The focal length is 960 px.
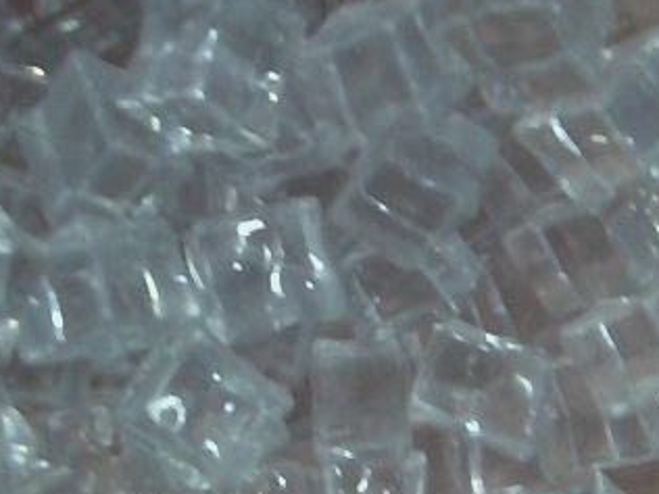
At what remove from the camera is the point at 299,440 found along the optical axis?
19.1 centimetres

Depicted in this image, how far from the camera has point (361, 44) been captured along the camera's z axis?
0.16 metres

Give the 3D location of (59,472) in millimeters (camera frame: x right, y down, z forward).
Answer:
(-49, 41, 173)

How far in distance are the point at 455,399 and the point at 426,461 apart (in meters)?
0.01

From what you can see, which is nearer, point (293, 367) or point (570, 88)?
point (570, 88)

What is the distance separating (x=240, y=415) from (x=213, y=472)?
0.040 feet

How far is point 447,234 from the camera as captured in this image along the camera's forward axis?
185 mm

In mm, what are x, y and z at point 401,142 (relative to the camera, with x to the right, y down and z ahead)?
(13, -18, 170)

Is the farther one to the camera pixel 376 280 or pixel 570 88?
pixel 376 280

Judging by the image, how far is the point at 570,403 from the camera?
19.7cm

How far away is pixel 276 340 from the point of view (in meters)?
0.18

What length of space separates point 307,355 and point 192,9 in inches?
2.75

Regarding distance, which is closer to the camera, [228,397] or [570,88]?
[570,88]

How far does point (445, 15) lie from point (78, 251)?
0.241 ft

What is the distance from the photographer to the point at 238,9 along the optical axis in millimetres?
153

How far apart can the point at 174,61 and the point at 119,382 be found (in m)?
0.06

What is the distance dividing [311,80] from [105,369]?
0.06 meters

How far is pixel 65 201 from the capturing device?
6.41 inches

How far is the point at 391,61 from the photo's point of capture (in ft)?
0.53

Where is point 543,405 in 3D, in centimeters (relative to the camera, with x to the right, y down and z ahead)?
(4.3, 3.2, 19.7)

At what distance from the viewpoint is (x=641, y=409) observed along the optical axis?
192 mm
